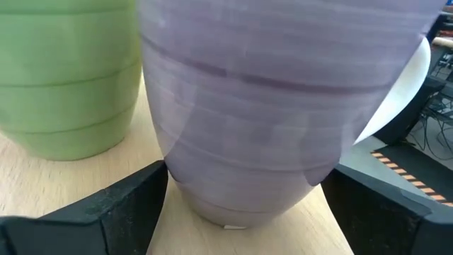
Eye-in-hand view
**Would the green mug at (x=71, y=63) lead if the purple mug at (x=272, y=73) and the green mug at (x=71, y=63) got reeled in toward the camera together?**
no

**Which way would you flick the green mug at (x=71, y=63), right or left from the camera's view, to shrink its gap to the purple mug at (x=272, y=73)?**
right

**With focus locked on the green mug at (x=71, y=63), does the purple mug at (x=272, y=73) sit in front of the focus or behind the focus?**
in front of the focus

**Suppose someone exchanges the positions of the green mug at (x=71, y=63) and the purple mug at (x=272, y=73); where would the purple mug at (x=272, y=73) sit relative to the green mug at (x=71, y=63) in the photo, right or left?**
left

